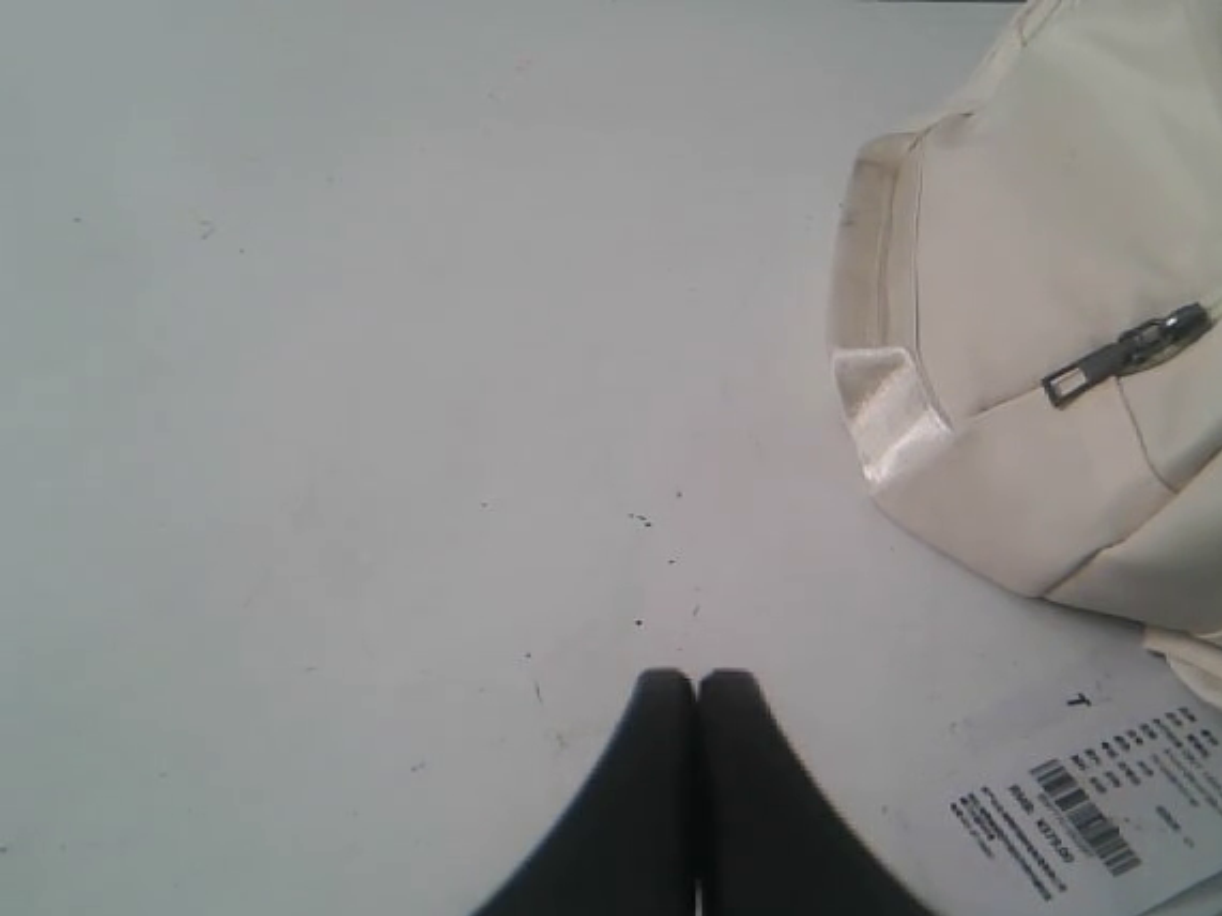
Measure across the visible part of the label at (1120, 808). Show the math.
True span ≈ 4.0 cm
Endpoints: (1057, 689), (1168, 897)
Span in the image = √((1168 − 1057)² + (897 − 689)²) = 236 px
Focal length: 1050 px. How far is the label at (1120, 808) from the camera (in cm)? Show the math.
Distance from the camera = focal length × true span / span in the image = 1050 × 4.0 / 236 = 17.8 cm
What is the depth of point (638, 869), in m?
0.077
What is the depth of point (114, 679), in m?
0.192
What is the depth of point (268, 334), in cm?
28.2
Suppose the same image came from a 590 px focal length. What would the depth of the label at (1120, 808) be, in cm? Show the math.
Distance from the camera = focal length × true span / span in the image = 590 × 4.0 / 236 = 10.0 cm
